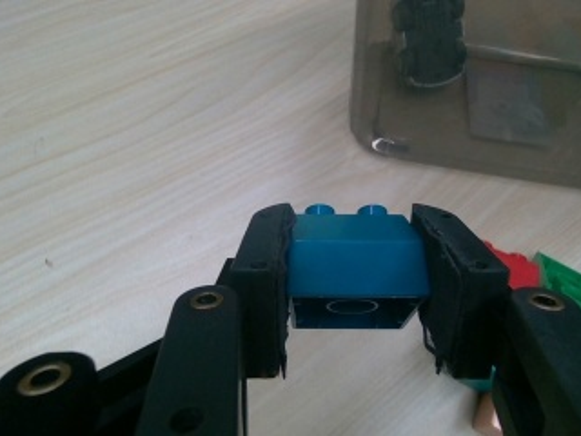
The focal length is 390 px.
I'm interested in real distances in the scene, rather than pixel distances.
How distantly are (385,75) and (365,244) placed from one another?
0.20 m

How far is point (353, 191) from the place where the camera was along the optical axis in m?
0.22

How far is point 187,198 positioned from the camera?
0.22 m

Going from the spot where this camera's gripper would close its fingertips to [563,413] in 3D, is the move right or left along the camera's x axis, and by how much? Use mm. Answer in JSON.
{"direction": "right", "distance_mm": 19}

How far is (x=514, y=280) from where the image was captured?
16.1cm

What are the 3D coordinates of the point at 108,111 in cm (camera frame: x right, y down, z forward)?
(-11.6, -6.8, 25.7)

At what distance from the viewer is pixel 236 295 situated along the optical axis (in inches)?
2.94

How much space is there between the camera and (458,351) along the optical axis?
7.7cm

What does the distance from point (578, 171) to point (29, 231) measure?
31.2cm

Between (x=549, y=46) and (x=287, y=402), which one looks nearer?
(x=287, y=402)

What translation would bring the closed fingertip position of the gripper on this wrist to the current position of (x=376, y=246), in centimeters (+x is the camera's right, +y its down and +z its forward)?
(0.3, 0.0, -1.8)

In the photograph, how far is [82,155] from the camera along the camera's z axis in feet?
0.78

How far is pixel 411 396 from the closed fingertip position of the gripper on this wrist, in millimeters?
97

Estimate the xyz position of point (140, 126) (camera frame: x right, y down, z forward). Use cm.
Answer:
(-9.3, -5.7, 25.0)

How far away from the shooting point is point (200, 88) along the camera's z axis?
10.58 inches

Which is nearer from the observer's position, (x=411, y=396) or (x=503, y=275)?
(x=503, y=275)

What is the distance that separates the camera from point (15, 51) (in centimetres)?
29.0

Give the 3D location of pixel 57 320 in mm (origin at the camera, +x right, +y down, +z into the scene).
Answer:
(-107, 47, 187)

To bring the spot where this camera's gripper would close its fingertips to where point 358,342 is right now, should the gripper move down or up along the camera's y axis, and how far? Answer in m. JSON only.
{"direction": "down", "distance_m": 0.051}

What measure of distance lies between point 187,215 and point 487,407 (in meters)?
0.17

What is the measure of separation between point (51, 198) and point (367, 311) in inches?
7.73

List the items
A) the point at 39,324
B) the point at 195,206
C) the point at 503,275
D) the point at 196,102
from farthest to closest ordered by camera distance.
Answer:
the point at 196,102 > the point at 195,206 > the point at 39,324 > the point at 503,275

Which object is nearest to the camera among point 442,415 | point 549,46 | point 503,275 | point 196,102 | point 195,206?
point 503,275

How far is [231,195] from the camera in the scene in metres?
0.22

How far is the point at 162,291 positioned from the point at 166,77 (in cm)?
15.6

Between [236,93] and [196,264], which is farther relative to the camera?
[236,93]
